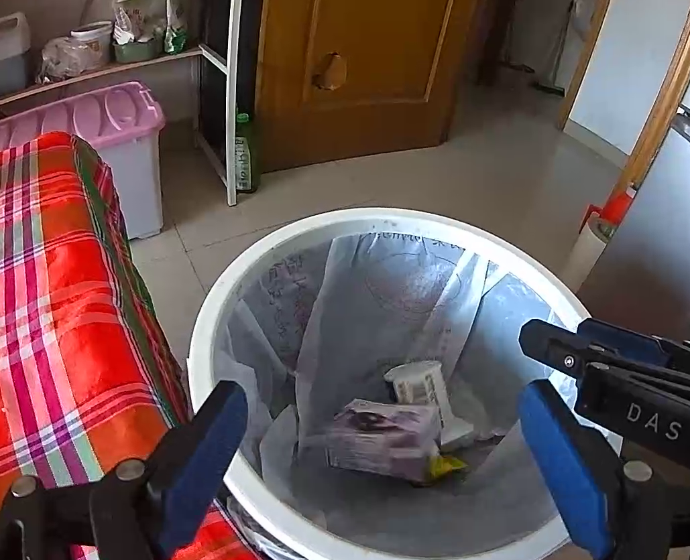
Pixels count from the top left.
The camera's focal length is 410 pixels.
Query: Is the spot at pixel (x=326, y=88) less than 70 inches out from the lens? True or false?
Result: true
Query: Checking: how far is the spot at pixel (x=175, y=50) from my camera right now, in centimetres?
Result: 97.1 centimetres
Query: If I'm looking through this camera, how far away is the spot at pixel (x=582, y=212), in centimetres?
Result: 143.9 centimetres
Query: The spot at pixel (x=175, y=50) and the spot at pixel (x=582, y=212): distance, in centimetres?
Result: 155.7 centimetres
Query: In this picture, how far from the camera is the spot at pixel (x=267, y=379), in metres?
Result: 0.295 metres
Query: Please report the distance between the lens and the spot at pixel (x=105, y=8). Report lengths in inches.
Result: 34.4 inches
